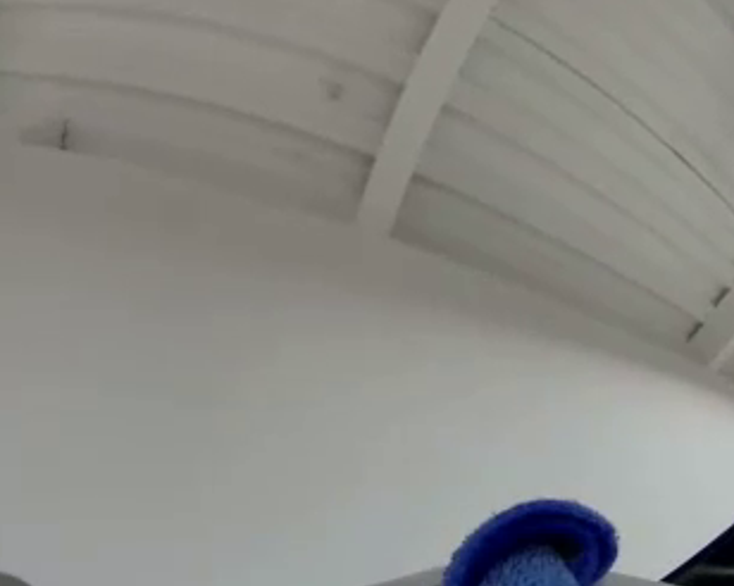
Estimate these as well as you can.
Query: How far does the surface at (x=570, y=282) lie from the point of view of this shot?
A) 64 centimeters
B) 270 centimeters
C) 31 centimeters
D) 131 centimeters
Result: D
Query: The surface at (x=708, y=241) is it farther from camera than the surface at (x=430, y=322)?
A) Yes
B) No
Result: A
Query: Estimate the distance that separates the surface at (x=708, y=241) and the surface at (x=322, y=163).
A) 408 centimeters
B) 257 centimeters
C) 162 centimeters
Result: C
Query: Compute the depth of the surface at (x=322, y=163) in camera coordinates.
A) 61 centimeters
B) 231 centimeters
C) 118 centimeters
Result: C
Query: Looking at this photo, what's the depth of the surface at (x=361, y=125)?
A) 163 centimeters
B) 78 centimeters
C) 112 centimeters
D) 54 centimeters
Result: C
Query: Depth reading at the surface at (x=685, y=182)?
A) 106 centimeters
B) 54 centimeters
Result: A
